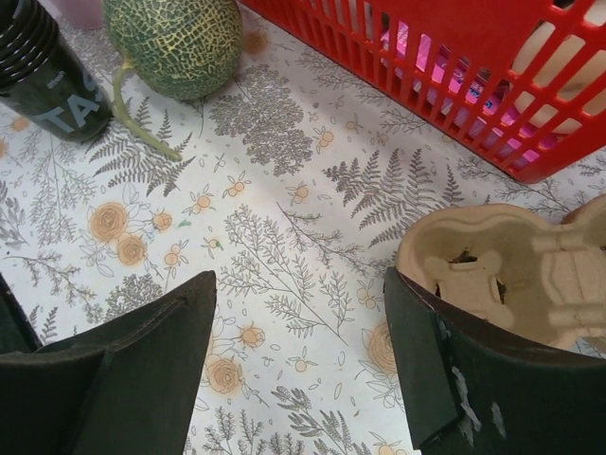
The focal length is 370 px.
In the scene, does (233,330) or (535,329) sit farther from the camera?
(233,330)

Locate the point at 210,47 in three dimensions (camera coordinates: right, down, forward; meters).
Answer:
(-0.077, -0.152, 0.305)

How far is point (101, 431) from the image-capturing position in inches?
2.67

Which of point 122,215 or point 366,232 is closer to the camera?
point 366,232

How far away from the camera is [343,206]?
0.332 m

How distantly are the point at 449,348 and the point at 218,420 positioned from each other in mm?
269

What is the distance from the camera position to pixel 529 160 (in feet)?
0.901

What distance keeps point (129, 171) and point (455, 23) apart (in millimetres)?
315

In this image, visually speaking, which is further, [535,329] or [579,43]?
[535,329]

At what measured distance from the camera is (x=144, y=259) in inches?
13.60

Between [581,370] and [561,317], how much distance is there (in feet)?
0.742

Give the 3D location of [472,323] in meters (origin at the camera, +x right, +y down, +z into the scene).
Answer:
(0.041, 0.023, 0.091)

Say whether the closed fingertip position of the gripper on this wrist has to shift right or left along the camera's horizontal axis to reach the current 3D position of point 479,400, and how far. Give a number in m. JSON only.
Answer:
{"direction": "right", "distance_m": 0.035}

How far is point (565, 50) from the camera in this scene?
18.7 cm

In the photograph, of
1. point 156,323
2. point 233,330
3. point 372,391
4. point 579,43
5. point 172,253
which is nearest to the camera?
point 156,323

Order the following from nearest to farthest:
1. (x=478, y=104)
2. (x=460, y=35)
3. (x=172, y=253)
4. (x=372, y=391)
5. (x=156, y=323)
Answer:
(x=156, y=323)
(x=460, y=35)
(x=478, y=104)
(x=372, y=391)
(x=172, y=253)

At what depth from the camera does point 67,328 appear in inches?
13.31

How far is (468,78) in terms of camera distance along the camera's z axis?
24.3 centimetres

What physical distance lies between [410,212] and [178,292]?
246 mm

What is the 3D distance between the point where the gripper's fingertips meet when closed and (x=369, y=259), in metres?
0.176

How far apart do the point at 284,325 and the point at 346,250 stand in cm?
8.2

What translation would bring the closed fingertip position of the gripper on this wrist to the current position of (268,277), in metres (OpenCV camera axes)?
(-0.029, 0.020, 0.175)

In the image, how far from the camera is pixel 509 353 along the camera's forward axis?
0.230ft

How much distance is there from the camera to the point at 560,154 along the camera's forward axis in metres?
0.242

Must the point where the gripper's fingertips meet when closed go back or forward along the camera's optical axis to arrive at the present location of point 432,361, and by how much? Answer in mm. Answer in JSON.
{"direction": "back", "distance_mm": 55}

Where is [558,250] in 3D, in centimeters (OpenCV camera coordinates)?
(16.5, 1.2, 23.8)

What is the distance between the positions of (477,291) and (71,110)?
38.8 cm
